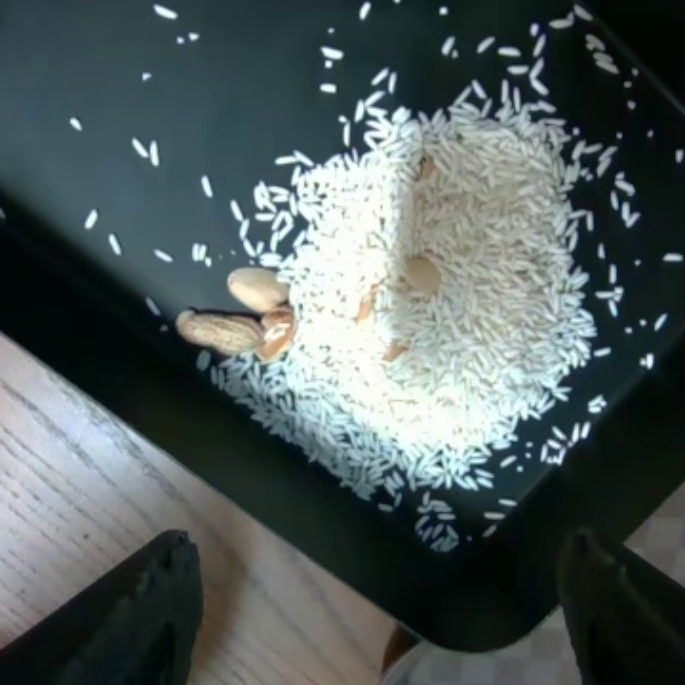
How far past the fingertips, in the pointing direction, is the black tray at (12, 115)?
Close to 127mm.
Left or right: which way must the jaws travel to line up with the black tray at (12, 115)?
Going by the photo, left.
